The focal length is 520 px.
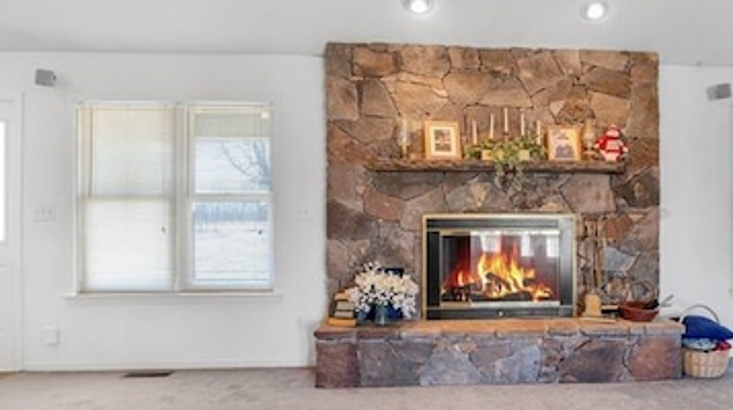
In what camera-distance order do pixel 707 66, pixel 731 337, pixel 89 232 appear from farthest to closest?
pixel 89 232
pixel 707 66
pixel 731 337

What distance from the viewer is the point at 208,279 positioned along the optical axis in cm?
445

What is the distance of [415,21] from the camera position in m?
3.80

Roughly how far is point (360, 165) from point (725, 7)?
9.48 feet

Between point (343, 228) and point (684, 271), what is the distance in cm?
279

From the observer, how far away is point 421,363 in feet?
11.7

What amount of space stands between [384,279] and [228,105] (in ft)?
6.21

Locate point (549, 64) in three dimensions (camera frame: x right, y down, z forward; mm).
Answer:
(1470, -1125, 3962)

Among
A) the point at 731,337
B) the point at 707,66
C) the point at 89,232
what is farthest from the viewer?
the point at 89,232

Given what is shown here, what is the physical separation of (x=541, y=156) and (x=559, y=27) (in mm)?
970

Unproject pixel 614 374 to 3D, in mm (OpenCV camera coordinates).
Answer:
(1747, 1192, 3361)

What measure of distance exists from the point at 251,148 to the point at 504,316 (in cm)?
239

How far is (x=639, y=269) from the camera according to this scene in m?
3.81

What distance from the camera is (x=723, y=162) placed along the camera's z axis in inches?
151

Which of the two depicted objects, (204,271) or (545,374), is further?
(204,271)

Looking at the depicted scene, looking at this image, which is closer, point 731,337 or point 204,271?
point 731,337

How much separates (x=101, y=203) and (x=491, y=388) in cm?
330

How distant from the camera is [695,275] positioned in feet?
12.6

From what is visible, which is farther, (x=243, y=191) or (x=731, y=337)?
(x=243, y=191)

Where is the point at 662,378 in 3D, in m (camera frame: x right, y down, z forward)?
(2.09, 1.23, 3.32)

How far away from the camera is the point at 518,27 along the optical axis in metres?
3.75

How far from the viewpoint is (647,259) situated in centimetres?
380

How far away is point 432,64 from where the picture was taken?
4.07 m
